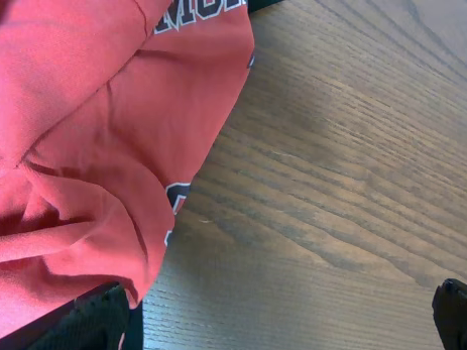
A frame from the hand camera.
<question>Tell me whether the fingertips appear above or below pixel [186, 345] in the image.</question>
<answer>Above</answer>
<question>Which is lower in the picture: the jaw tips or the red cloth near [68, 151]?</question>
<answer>The jaw tips</answer>
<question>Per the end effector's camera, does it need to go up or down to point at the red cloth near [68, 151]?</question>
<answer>Up</answer>
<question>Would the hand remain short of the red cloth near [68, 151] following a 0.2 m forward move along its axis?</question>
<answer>Nope</answer>
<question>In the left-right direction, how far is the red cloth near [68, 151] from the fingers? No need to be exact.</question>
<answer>Left by 0.10 m</answer>
